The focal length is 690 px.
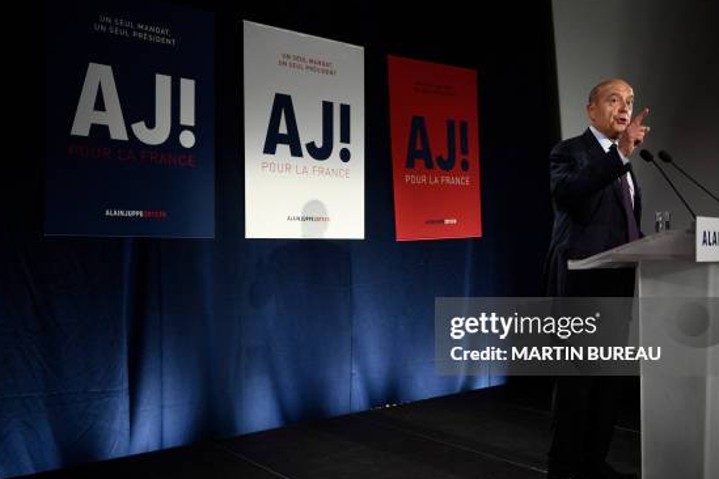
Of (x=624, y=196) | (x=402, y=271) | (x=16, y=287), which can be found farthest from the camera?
(x=402, y=271)

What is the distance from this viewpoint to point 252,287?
3438 mm

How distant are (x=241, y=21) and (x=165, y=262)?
1.24m

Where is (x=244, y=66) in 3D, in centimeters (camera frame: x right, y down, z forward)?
(-57, -85, 337)

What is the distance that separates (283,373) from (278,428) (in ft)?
0.91

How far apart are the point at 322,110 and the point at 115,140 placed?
3.66 ft

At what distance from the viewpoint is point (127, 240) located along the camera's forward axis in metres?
3.06

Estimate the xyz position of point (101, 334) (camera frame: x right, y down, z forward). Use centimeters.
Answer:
(-112, 41, 298)

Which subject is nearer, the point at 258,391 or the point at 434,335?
the point at 258,391

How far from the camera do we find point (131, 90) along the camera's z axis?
3.04 meters

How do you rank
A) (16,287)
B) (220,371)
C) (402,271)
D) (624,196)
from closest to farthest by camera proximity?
(624,196), (16,287), (220,371), (402,271)

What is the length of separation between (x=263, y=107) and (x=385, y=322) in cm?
142

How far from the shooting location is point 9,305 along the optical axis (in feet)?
9.07

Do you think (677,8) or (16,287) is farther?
(677,8)

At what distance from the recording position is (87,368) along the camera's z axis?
2.94 meters

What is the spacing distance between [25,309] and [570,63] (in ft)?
12.2

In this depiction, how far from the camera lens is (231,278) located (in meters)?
3.37

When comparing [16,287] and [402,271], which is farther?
[402,271]

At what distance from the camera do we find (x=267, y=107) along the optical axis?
345 centimetres

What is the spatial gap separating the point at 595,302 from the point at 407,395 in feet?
6.57

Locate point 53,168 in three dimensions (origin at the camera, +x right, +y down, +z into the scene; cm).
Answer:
(-126, -29, 283)

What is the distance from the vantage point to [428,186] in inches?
162

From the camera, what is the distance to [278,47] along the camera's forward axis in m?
3.49
